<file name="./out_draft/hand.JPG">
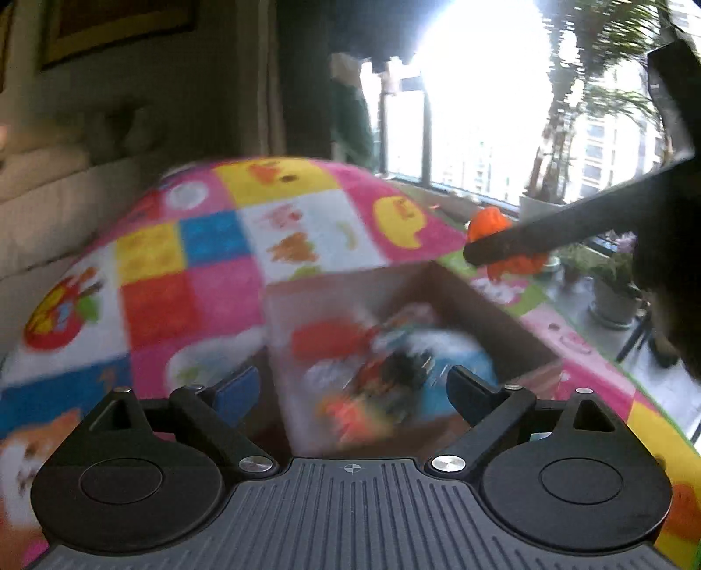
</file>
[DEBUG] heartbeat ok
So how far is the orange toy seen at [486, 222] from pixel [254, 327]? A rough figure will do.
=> I'd say 27 cm.
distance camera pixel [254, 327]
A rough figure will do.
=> About 36 cm.
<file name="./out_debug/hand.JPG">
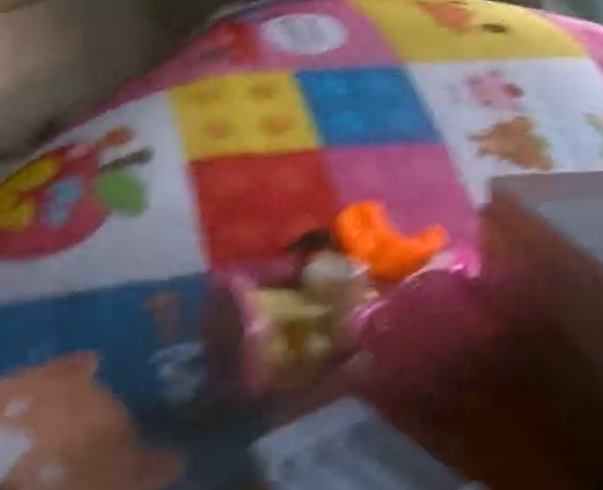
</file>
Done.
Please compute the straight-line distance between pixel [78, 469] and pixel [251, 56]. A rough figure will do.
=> I'd say 40 cm.
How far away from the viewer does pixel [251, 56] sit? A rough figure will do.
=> The depth is 56 cm.
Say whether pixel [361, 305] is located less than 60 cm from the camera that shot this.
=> yes
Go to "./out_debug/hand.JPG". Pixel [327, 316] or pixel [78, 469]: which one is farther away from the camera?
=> Pixel [327, 316] is further away.
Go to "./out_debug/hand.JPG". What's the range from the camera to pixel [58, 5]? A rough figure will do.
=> Close to 113 cm.
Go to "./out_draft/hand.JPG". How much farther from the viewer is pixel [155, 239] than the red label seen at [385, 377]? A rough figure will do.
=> My estimate is 17 cm.
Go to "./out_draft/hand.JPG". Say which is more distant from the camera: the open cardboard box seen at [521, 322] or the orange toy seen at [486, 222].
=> That's the open cardboard box.
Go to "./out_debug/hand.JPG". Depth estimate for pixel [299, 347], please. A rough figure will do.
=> 27 cm or so.
